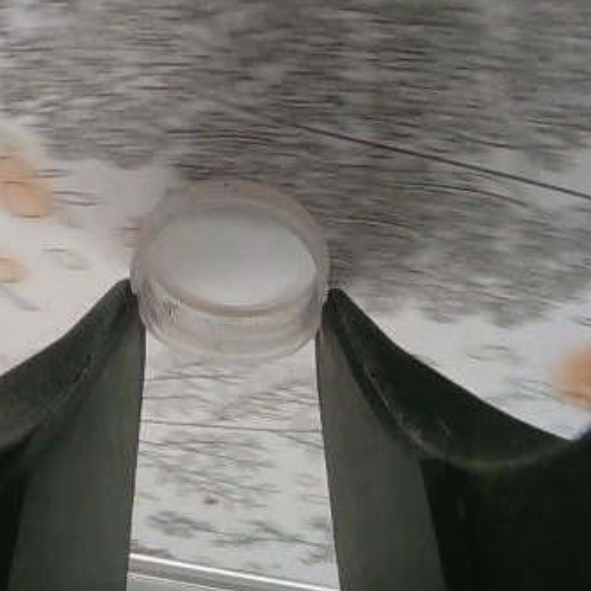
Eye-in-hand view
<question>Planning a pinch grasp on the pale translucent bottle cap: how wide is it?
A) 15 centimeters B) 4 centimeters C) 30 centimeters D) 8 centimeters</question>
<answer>B</answer>
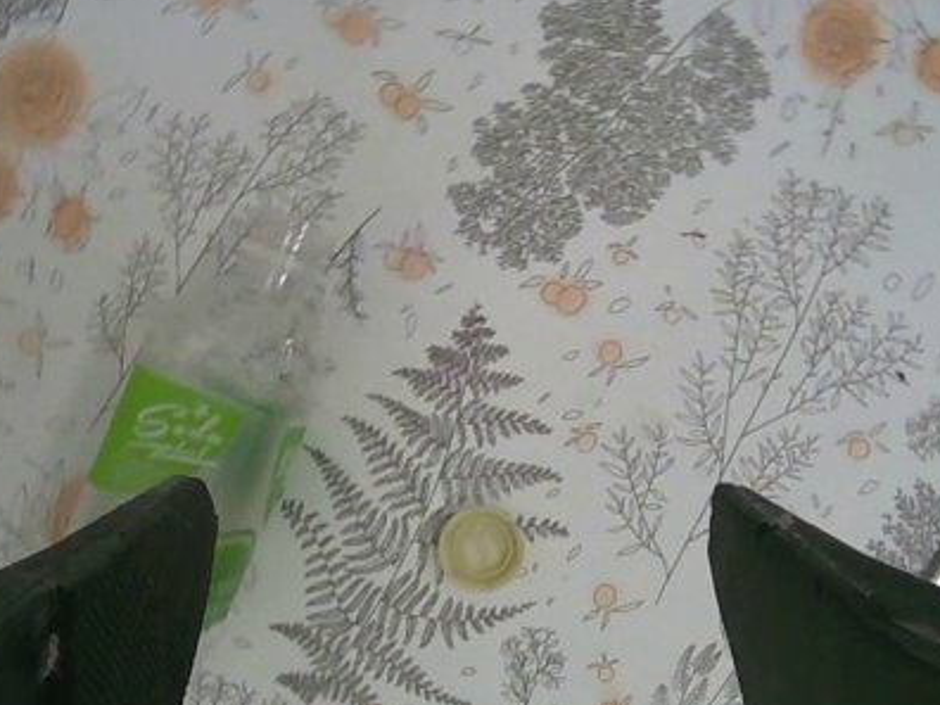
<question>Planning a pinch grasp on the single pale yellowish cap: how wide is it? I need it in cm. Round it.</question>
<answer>3 centimeters.</answer>
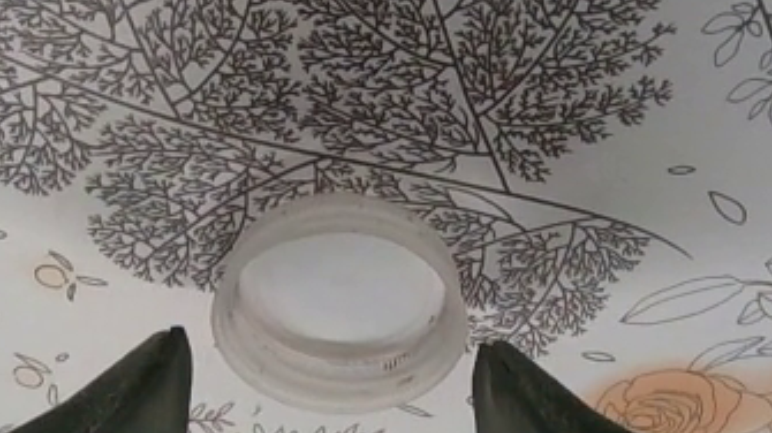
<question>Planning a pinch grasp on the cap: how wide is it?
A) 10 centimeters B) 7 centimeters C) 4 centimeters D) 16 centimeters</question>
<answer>C</answer>
